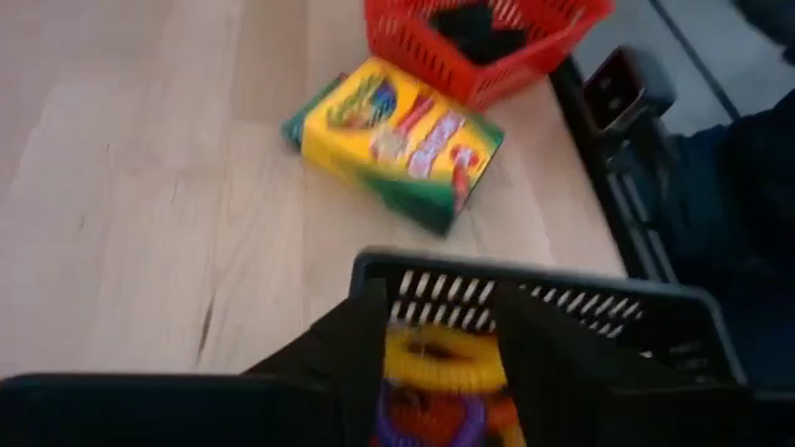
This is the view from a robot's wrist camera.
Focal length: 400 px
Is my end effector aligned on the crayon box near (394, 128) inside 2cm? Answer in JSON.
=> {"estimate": false}
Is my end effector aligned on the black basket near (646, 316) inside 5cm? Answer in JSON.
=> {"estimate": false}
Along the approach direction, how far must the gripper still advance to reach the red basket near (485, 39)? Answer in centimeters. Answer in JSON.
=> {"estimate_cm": 22.5}
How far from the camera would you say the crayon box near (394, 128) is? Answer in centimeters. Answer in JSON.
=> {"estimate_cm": 22.7}
